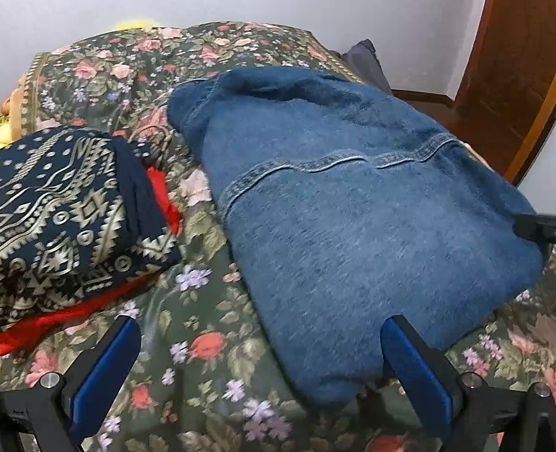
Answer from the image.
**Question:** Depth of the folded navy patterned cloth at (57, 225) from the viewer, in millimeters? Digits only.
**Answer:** 160

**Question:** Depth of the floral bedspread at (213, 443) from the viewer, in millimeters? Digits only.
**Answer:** 121

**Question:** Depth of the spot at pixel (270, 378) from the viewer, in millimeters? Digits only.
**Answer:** 147

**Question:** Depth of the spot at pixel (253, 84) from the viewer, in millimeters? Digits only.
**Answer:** 244

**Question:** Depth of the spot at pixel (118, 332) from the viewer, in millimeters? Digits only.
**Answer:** 84

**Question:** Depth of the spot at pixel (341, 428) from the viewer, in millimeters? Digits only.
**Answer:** 124

